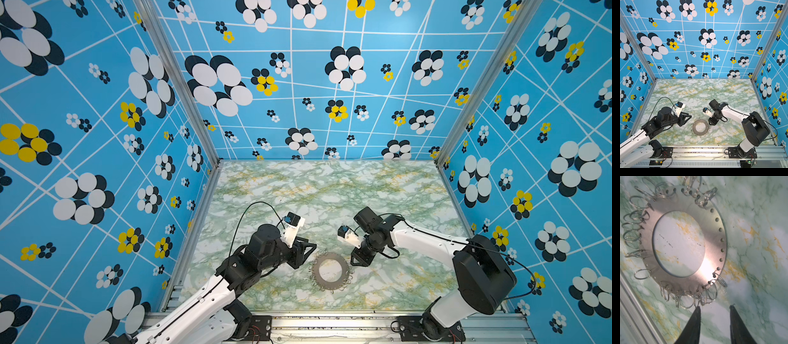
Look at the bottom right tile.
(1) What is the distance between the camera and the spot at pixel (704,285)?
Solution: 0.130m
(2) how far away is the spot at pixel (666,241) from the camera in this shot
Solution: 0.138m
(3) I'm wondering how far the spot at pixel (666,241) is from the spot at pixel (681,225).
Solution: 0.032m
